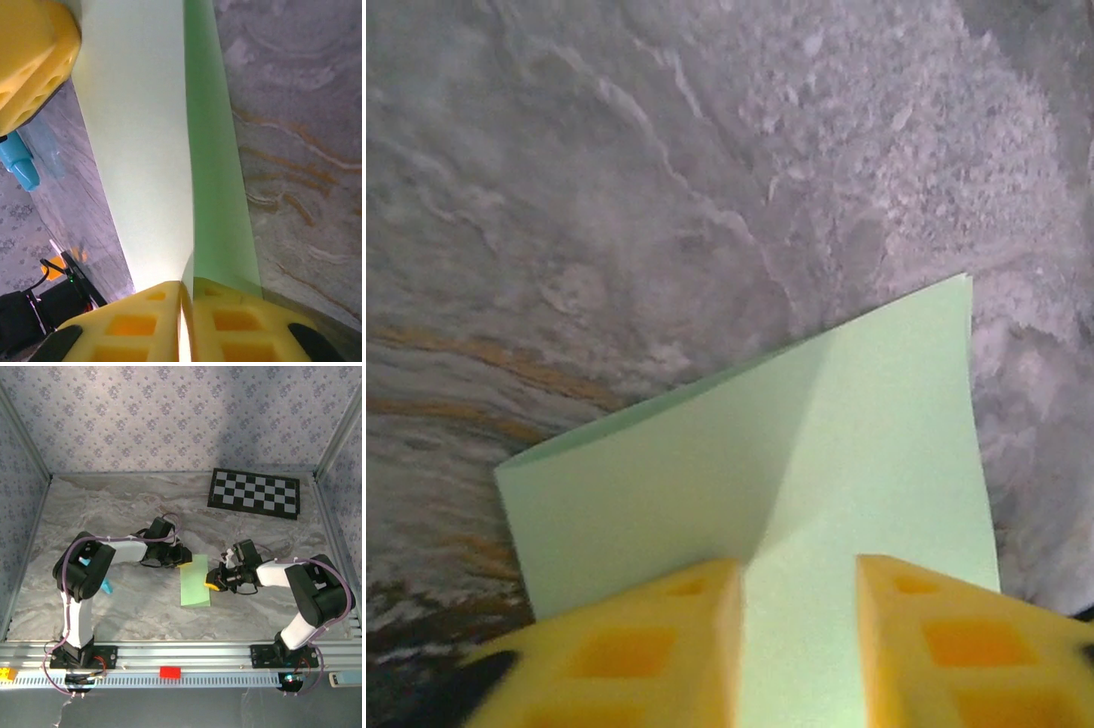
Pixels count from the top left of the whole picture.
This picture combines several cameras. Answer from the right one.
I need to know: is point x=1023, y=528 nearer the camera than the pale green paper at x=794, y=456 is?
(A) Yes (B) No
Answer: (B) No
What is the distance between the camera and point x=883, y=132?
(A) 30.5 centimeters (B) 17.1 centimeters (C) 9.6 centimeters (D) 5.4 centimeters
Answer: (C) 9.6 centimeters
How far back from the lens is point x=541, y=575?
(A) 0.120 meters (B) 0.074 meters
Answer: (B) 0.074 meters
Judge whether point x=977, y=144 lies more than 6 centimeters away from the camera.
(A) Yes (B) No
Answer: (A) Yes
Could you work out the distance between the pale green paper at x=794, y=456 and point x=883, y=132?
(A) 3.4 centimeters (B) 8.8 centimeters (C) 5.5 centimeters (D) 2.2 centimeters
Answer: (C) 5.5 centimeters
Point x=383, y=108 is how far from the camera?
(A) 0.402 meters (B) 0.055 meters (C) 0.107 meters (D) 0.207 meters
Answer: (B) 0.055 meters
